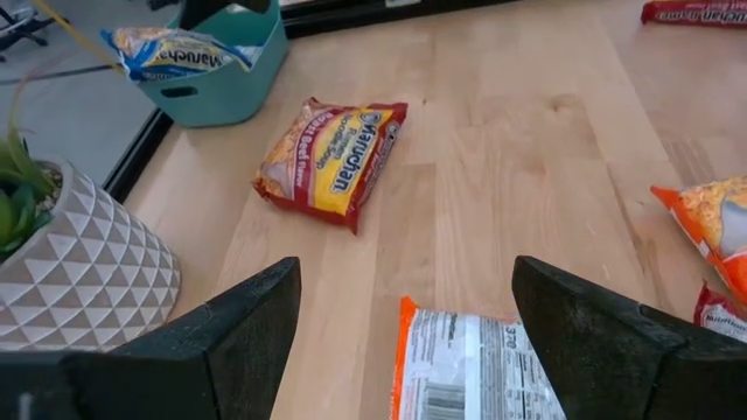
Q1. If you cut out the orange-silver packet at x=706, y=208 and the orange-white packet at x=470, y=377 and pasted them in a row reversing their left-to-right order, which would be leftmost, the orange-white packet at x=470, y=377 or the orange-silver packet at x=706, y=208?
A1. The orange-silver packet.

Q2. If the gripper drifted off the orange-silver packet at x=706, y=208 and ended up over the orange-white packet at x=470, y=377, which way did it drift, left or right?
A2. Left.

